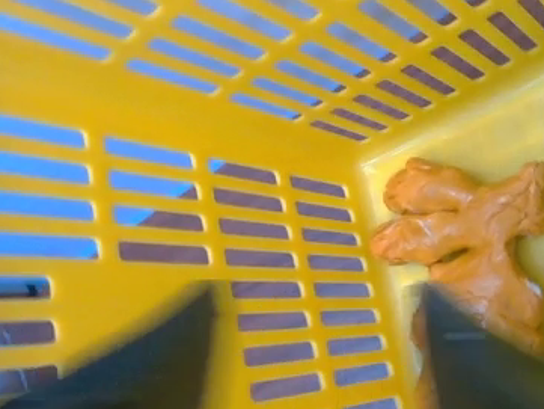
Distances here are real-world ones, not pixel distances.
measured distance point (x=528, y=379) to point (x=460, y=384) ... 0.01m
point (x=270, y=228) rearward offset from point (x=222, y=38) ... 0.06m
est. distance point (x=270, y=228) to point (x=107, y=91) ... 0.10m
